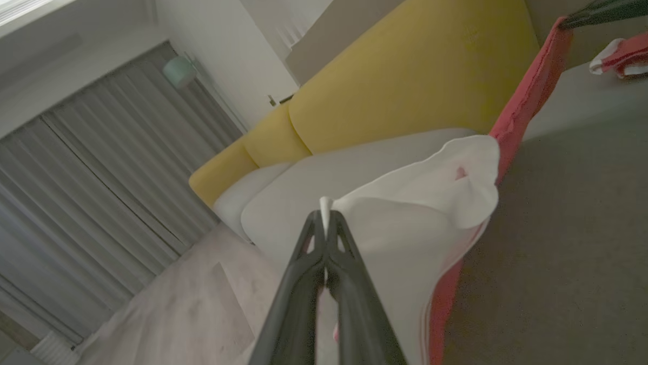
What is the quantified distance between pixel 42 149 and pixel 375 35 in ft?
11.338

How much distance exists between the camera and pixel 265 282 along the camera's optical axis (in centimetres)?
134.2

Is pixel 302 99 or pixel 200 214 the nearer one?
pixel 302 99

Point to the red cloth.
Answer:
[524,105]

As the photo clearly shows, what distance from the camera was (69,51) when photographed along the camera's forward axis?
2514 mm

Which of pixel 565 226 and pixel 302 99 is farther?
pixel 302 99

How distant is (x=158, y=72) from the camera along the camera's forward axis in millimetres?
3040

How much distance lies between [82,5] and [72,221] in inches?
81.10

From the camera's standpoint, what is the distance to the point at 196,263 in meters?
2.426

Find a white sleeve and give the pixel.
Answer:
[411, 218]

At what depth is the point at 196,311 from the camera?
1.553 metres

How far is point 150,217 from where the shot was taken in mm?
2977

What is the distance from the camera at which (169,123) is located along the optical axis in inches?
121.01

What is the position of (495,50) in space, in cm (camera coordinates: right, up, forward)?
(40.8, 31.5, 62.9)

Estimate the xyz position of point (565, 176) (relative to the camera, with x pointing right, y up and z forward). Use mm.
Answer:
(292, 8, 309)

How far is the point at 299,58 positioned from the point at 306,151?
1.834ft

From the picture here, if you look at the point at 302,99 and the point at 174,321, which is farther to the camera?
the point at 174,321

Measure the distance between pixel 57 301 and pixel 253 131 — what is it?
280.2 cm

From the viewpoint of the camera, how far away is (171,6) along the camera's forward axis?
2399 mm
